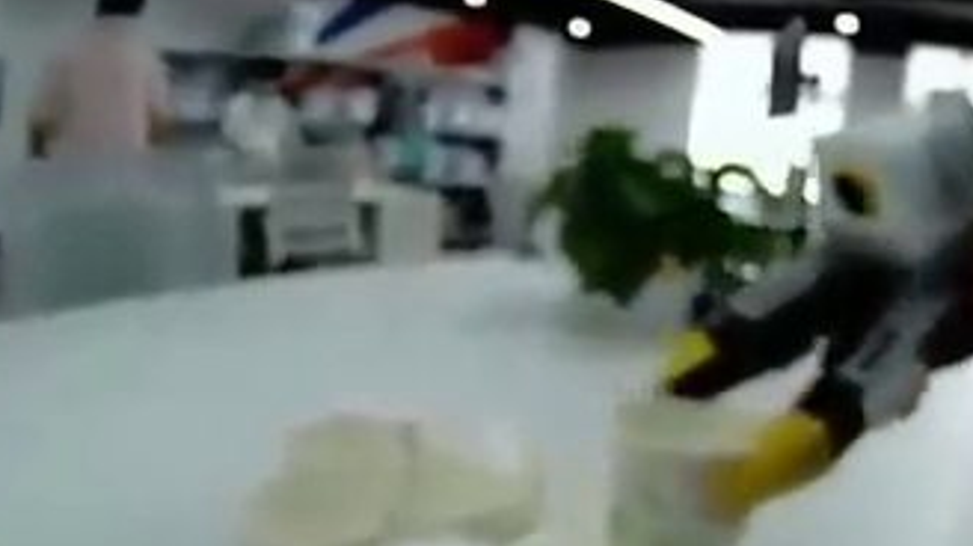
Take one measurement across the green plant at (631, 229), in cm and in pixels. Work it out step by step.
Actual size ≈ 26.3 cm
Edge pixels: (576, 269), (721, 166)
Size in the image = √((721 - 576)² + (269 - 166)²) = 178 px
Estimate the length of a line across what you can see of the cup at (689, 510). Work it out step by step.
Actual size ≈ 5.4 cm
Edge pixels: (612, 498), (741, 519)
Size in the image = √((741 - 612)² + (519 - 498)²) = 131 px
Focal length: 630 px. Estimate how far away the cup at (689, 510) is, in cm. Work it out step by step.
Distance = focal length × actual size / size in the image = 630 × 5.4 / 131 = 26.0 cm
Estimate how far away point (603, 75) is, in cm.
611.5
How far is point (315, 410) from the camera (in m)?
0.587
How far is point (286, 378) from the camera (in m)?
0.662
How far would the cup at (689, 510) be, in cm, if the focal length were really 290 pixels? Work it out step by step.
Distance = focal length × actual size / size in the image = 290 × 5.4 / 131 = 12.0 cm
